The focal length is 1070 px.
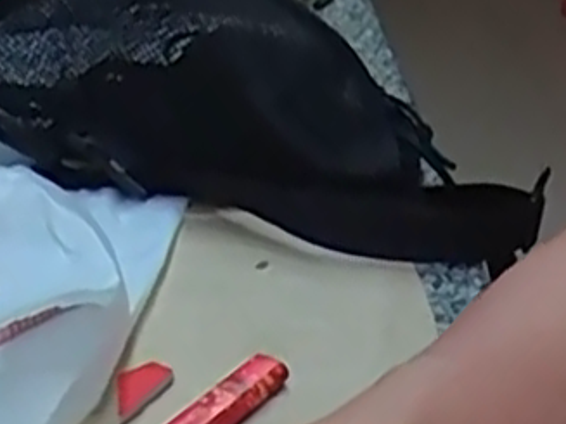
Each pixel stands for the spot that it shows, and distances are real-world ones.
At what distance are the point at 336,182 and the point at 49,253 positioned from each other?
17.4 centimetres

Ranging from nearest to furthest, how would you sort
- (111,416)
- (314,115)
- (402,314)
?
(111,416), (402,314), (314,115)

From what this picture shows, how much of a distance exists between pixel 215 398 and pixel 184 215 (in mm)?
167

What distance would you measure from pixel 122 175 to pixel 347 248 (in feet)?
0.42

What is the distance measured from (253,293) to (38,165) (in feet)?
0.56

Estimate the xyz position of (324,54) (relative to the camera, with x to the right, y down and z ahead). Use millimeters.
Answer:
(24, -90, 610)

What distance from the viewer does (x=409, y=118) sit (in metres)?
0.58

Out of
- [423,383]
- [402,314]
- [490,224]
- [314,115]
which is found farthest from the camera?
[314,115]

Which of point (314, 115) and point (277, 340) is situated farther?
point (314, 115)

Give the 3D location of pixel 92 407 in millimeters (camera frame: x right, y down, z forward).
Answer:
(-74, 76, 417)

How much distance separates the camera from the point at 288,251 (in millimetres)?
534

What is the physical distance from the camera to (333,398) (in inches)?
17.06

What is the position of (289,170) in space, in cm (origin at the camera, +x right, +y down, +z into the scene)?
(0.4, -2.2, 57.6)

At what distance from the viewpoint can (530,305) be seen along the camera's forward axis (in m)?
0.36

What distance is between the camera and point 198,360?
0.44 metres

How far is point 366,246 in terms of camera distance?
0.53m

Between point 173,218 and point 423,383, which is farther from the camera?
point 173,218

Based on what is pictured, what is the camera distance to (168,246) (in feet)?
1.76

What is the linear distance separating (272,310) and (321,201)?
9.6 cm

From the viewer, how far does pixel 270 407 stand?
422 millimetres

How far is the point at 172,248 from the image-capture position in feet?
1.75

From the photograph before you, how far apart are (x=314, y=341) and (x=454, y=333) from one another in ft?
0.40

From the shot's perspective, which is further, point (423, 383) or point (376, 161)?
point (376, 161)
